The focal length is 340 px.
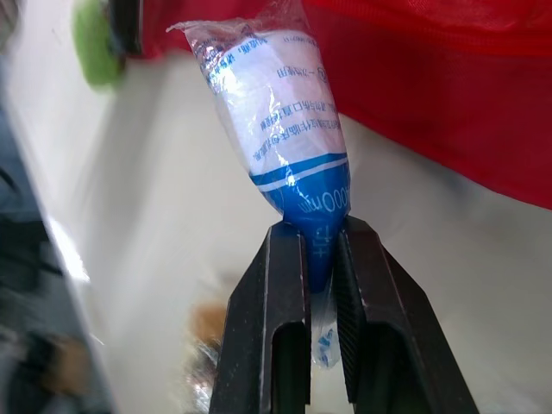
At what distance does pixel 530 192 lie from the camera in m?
0.087

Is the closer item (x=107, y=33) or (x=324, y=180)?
(x=324, y=180)

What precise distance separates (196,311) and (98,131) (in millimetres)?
201

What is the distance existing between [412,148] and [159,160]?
16.5 cm

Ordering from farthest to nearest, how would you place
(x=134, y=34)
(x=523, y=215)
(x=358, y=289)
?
(x=134, y=34) → (x=523, y=215) → (x=358, y=289)

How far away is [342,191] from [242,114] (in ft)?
0.102

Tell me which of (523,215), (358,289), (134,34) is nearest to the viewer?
(358,289)

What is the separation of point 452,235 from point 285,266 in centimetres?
5.9

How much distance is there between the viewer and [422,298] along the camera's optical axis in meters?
0.064

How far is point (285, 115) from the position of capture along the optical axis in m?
0.080

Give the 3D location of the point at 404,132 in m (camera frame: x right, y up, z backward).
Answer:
(0.041, 0.025, -0.110)

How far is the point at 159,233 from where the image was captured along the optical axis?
21.3 cm

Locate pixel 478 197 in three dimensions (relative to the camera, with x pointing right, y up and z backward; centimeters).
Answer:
(5.7, 0.3, -9.6)

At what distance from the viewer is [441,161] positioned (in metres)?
0.102

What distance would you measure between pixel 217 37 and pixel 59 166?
34.5 centimetres

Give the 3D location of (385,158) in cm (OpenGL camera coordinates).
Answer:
(3.6, 1.7, -11.4)

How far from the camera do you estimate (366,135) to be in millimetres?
119

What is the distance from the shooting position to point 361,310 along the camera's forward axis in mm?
61

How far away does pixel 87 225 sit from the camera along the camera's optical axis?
0.976 ft

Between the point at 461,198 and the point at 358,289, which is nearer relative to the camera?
the point at 358,289

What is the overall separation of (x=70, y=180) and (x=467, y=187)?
35.4 cm

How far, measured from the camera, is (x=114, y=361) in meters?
0.248
